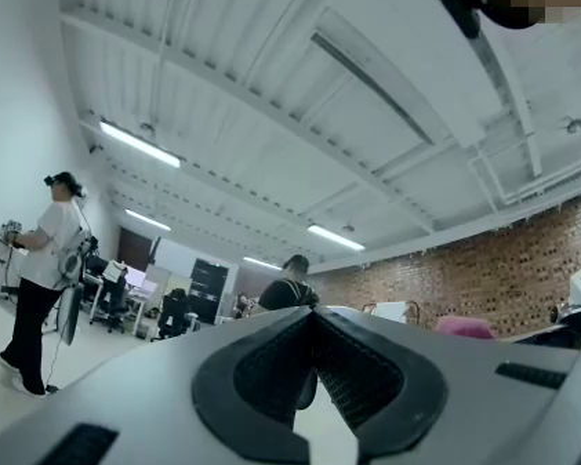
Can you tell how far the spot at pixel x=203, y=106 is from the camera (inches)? 79.5 inches
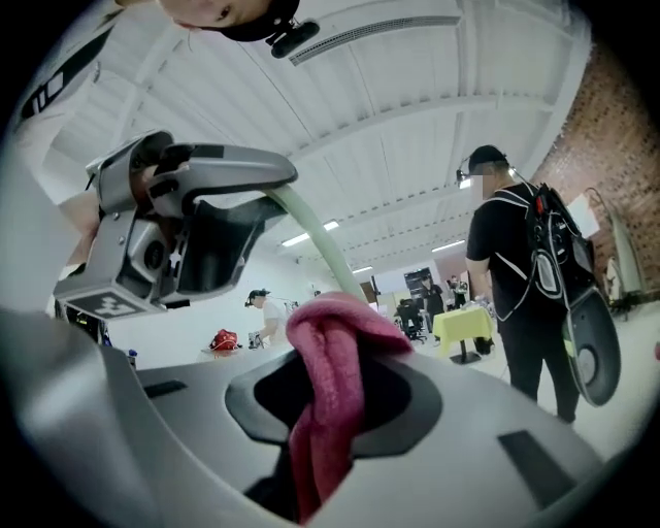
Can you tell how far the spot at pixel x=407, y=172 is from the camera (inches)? 85.1 inches
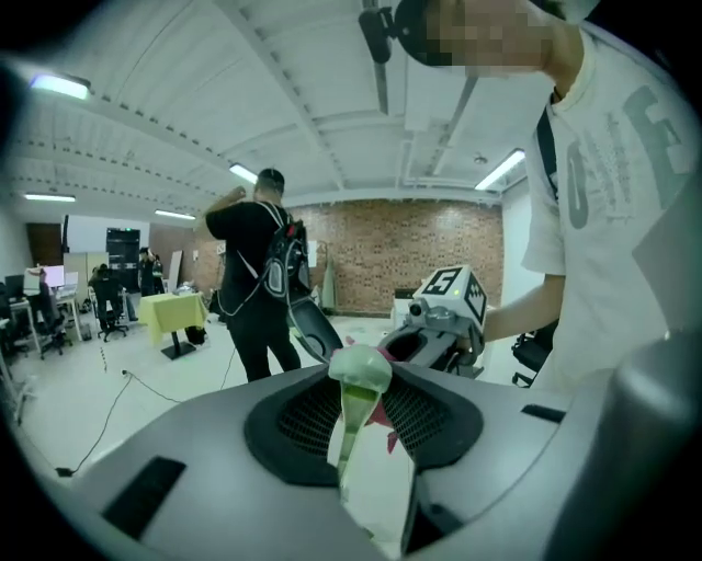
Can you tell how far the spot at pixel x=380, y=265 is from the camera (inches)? 131.9 inches
